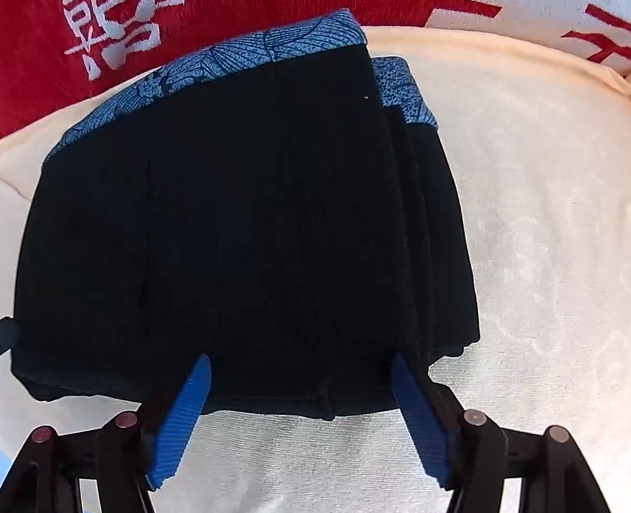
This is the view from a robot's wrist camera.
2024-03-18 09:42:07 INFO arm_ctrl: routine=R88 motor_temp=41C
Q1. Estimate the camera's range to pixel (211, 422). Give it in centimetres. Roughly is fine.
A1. 17 cm.

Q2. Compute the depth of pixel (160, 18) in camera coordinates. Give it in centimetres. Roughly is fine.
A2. 18 cm.

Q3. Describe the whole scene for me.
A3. A folded black cloth item with a blue patterned edge lies on cream-coloured fabric. Red and white fabric with printed characters runs along the top, and two dark gripper fingers with ribbed blue pads reach in from the bottom.

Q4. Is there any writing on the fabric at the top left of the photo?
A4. Yes, there are white characters on it.

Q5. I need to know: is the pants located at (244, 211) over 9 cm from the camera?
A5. Yes.

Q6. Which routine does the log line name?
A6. The log line names routine R88.

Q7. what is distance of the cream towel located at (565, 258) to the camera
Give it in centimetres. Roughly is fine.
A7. 16 cm.

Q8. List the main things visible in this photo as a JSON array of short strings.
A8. ["folded black cloth item with blue patterned trim", "cream fabric", "red fabric with white characters", "two gripper fingers with blue pads"]

